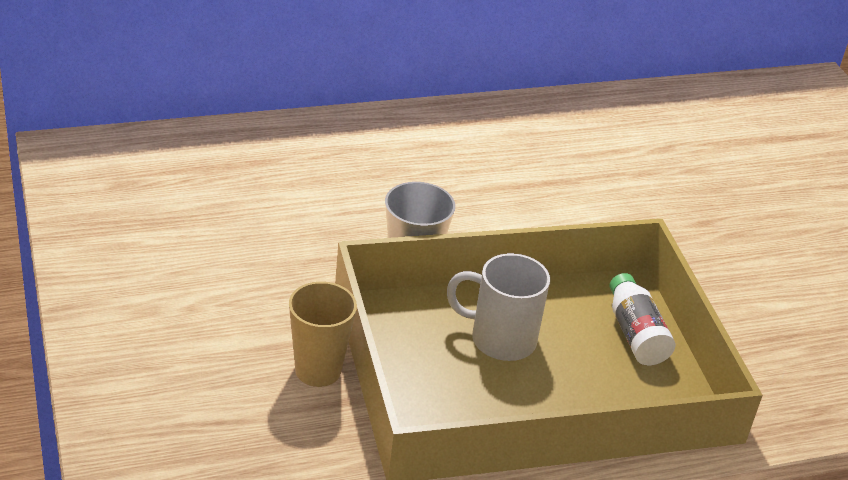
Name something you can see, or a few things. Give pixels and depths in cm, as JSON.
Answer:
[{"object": "mug", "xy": [502, 313], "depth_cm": 154.1}]

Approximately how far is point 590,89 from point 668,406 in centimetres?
71.3

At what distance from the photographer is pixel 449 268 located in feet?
5.446

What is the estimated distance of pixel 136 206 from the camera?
1735 mm

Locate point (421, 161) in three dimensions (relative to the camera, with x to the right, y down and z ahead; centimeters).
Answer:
(-0.3, -10.5, 186.8)

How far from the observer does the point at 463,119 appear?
195.5 cm

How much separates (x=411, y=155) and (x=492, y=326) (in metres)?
0.392

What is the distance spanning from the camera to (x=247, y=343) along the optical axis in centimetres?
156.7

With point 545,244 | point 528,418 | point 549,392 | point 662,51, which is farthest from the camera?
point 662,51

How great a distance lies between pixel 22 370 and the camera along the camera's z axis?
2503 millimetres

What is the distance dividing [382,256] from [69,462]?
0.428m

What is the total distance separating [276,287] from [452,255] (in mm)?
210

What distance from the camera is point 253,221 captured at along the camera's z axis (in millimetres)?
1735

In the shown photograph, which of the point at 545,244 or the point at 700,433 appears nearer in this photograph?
the point at 700,433

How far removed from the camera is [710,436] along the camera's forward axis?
4.927 feet

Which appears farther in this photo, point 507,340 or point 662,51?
point 662,51

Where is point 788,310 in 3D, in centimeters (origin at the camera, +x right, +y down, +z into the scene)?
(44.4, 8.6, 170.5)

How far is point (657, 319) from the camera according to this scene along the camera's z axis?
5.224 ft
